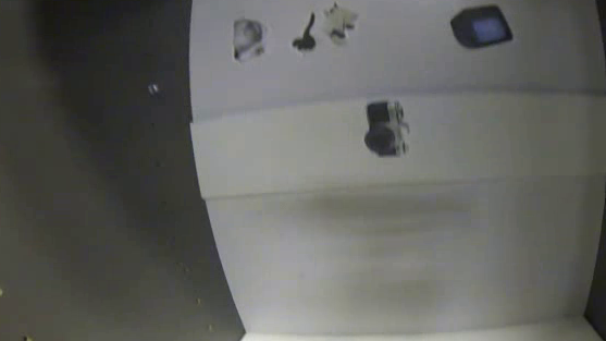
### Is the separation between the back wall at (402,256) and the camera under 18 cm?
No

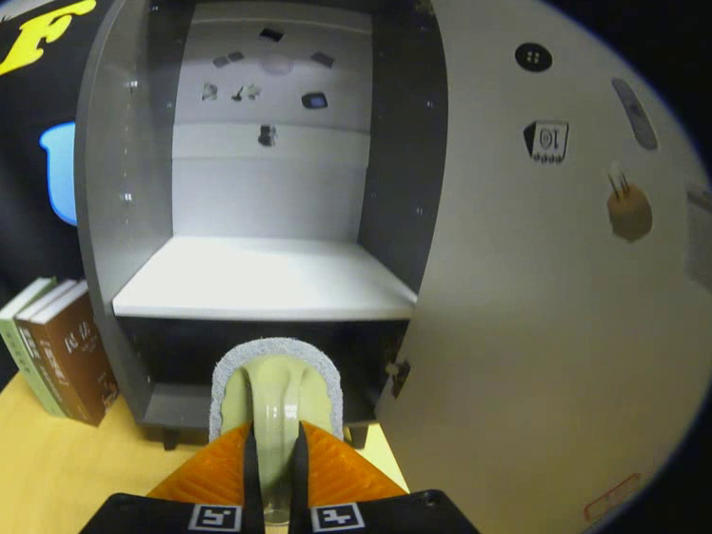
### Is the separation between the grey cabinet at (110,226) and the camera under 15 cm?
No

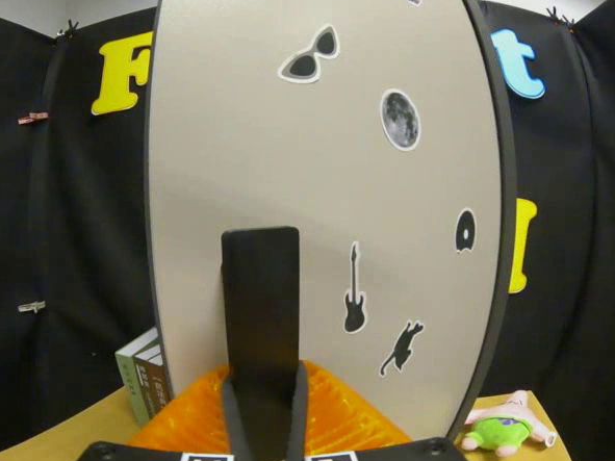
### Is the separation between the spot at (104,287) and the camera under 150 cm?
Yes

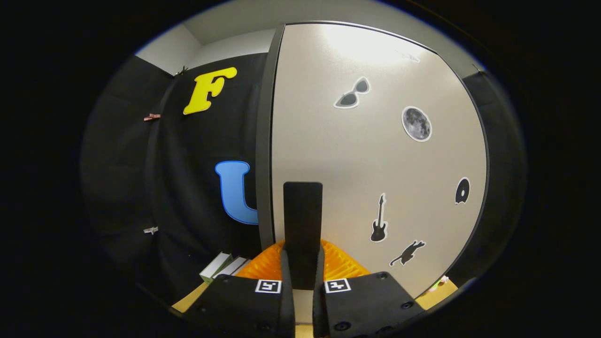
### Is the separation between the black upright handle at (303,211) and the camera under 19 cm?
Yes

